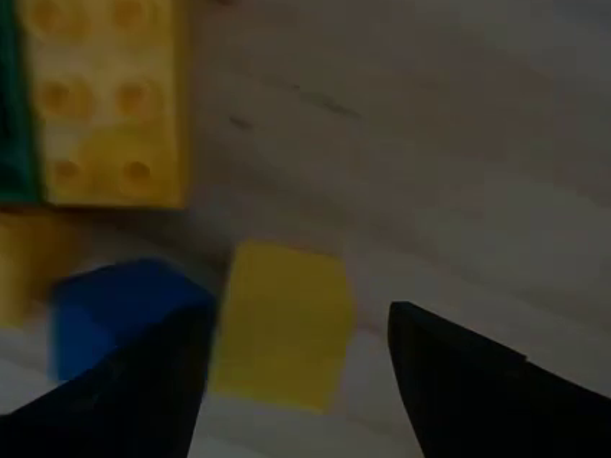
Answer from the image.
- Compute the norm of the vector from the surface at (56,320) to the surface at (322,347). Roughly is fine. Answer in a sentence.
- Measured point to point, the surface at (56,320) and the surface at (322,347) are 6 centimetres apart.
- distance the surface at (591,9) and the surface at (146,66)
Roughly is fine. Answer in a sentence.
- The vector from the surface at (591,9) to the surface at (146,66) has a length of 10 centimetres.
- distance from camera to the surface at (421,39)? Roughly is fine. Answer in a sentence.
- The distance between the lens and the surface at (421,39) is 11 centimetres.
- The surface at (591,9) or the surface at (146,66), farther from camera? Answer in a sentence.
- Of the two, the surface at (591,9) and the surface at (146,66), the farther is the surface at (591,9).
- Give me the range from the camera to the surface at (322,347). Roughly is fine. Answer in a sentence.
- The depth of the surface at (322,347) is 10 centimetres.
- Say the depth of the surface at (591,186). Roughly is fine. Answer in a sentence.
- Seen from the camera, the surface at (591,186) lies at a depth of 13 centimetres.
- How far does the camera sit from the surface at (56,320)? Roughly is fine. Answer in a sentence.
- The depth of the surface at (56,320) is 10 centimetres.
- Please report the distance between the lens and the surface at (29,265). Roughly is fine. Answer in a sentence.
- The z-distance from the camera to the surface at (29,265) is 10 centimetres.
